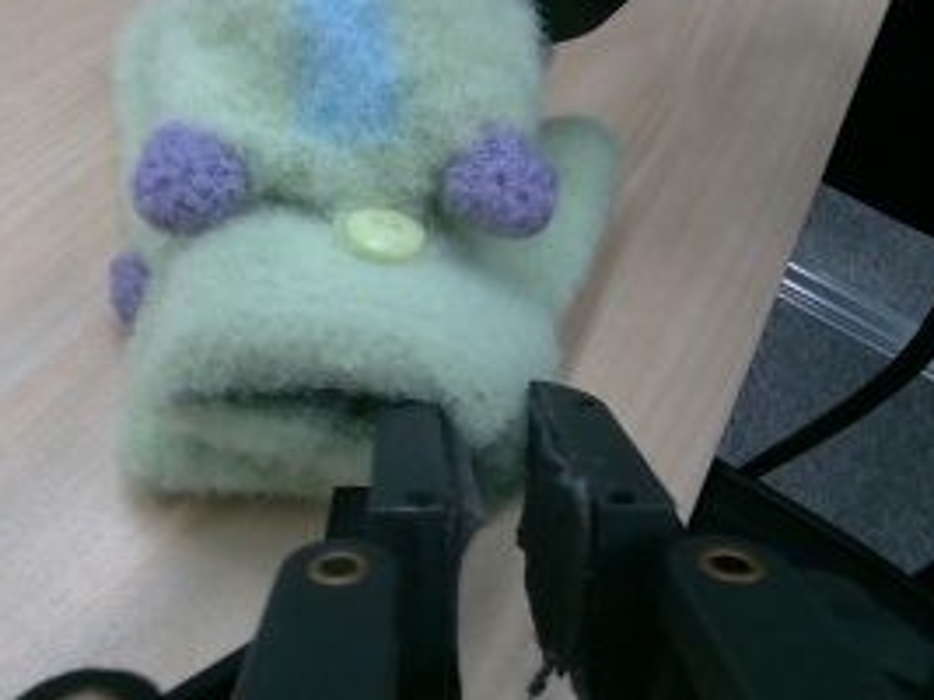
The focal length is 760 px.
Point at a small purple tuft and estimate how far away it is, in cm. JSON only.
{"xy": [501, 190], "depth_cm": 9.7}
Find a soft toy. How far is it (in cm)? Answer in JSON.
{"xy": [372, 208], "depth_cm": 10.5}
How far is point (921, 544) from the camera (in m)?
0.898
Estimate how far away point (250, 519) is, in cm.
12.1
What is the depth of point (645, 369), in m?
0.156
